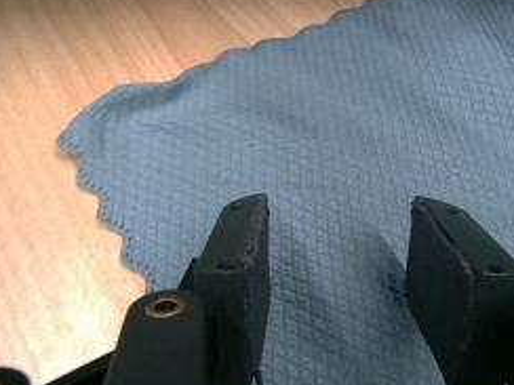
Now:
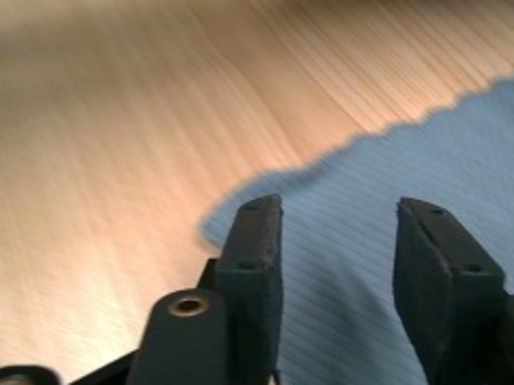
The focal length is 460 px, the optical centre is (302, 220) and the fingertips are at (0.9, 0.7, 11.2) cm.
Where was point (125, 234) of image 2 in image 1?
out of view
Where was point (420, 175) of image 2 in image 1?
[290, 86]
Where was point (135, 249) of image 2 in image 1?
[8, 159]
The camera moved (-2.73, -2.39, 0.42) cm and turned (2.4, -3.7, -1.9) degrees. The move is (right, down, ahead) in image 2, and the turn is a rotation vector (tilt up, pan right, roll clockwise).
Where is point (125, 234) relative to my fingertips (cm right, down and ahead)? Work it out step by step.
Same point in image 1: out of view, so can't triangulate
Depth by eye ~ 13.2 cm
Right of the camera = (x - centre x) * depth / focal length = (125 - 302) * 13.2 / 460 = -5.1 cm
Down from the camera = (y - centre y) * depth / focal length = (234 - 220) * 13.2 / 460 = 0.4 cm
Offset = (right, down, depth) - fingertips = (-5.1, 0.4, 13.2) - (0.9, 0.7, 11.2) = (-6.0, -0.3, 2.0) cm
Is that point where the fingertips would close? no
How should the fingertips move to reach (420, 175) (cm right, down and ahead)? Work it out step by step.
Same point in image 1: (290, 86)
Lens distortion: small
Corrected for the turn = (290, 86) rotated by (-2.4, 3.7, 1.9) degrees = (324, 107)
Shift in x = 324 - 420 = -96 px
Pixels from centre = 324 - 302 = 22 px
Depth = (focal length * move right - pixels from centre * move ahead) / shift = (460 * (-2.73) - 22 * 0.42) / (-96) = (-1255.8 - 9.24) / (-96) = -1265.04 / (-96) = 13.2 cm
Right of the camera = (x - centre x) * depth / focal length = (420 - 302) * 13.2 / 460 = 3.4 cm
Down from the camera = (y - centre y) * depth / focal length = (175 - 220) * 13.2 / 460 = -1.3 cm
Offset = (right, down, depth) - fingertips = (3.4, -1.3, 13.2) - (0.9, 0.7, 11.2) = (2.5, -2.0, 2.0) cm
Is that point where the fingertips would close? no
